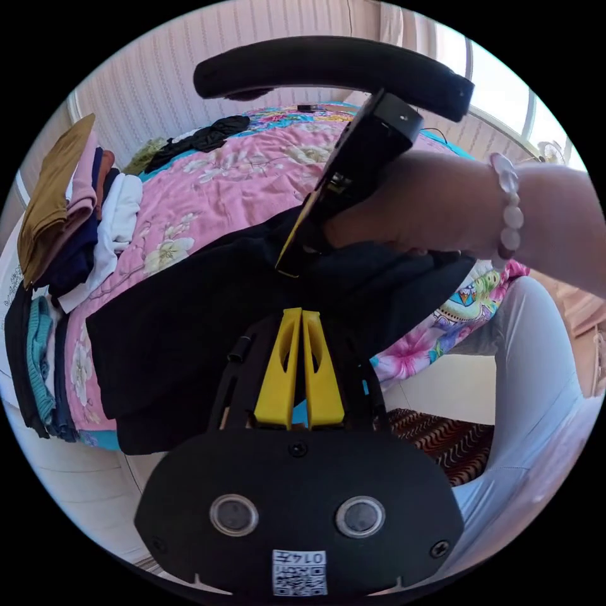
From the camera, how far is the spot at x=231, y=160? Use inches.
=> Around 14.1 inches
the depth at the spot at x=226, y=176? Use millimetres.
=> Around 317 millimetres
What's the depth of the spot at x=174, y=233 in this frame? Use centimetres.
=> Around 23.2 centimetres
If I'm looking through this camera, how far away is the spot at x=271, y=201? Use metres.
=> Around 0.251 metres
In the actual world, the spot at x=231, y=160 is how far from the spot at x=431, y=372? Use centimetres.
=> Around 113.5 centimetres
